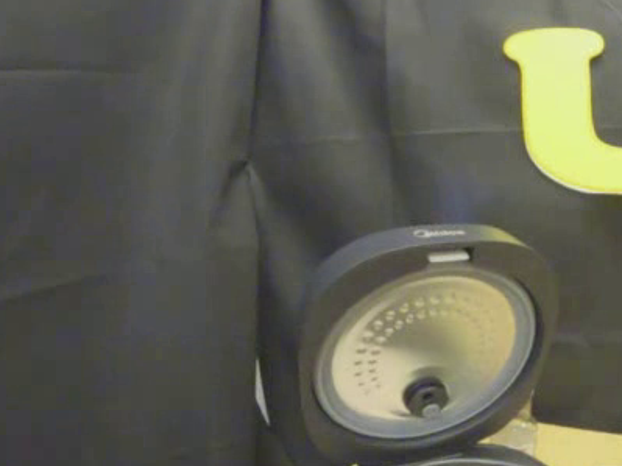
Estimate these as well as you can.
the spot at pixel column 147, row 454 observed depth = 32.3 inches.
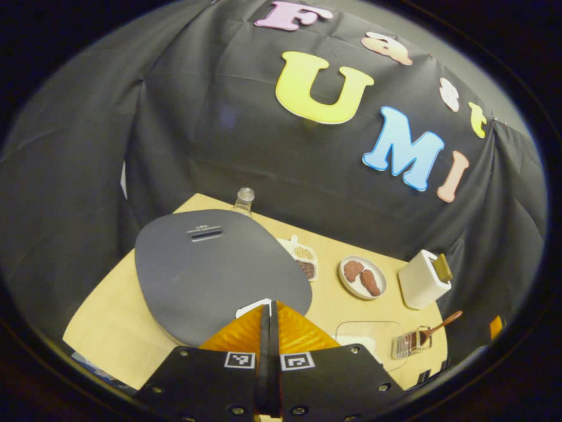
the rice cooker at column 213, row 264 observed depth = 9.2 inches.
